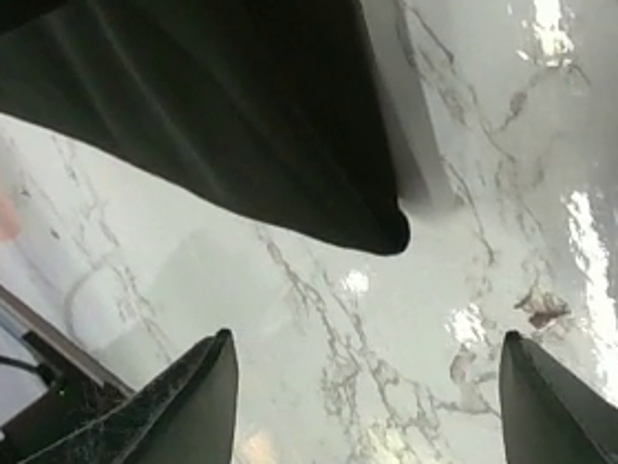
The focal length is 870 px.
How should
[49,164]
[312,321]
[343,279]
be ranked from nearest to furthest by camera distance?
[343,279] → [312,321] → [49,164]

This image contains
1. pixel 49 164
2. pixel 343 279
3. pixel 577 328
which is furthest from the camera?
pixel 49 164

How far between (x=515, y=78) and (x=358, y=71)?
36 millimetres

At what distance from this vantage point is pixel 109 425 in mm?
106

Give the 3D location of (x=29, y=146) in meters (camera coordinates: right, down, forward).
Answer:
(-0.120, -0.037, 0.385)

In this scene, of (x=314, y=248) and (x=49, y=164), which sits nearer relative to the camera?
(x=314, y=248)

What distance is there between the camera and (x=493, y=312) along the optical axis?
0.18 meters

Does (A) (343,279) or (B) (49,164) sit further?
(B) (49,164)

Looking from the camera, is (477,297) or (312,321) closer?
(477,297)

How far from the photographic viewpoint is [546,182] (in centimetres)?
14.2

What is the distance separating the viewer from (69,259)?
1.515 ft

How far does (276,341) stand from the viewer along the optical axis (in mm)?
291

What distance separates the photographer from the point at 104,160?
1.031 feet

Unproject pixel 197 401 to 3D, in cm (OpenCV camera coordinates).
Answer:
(-1.5, 2.3, 11.8)

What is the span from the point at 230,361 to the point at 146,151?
0.09 metres

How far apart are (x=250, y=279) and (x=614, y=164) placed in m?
0.16

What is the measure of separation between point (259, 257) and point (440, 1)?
13.5cm

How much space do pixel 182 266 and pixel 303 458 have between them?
0.10m

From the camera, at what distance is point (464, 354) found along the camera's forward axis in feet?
0.65

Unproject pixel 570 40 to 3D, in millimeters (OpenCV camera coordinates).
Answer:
(37, -27, 120)

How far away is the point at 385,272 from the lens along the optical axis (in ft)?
0.67

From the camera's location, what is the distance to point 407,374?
22.8 centimetres

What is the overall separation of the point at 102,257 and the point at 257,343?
125 millimetres
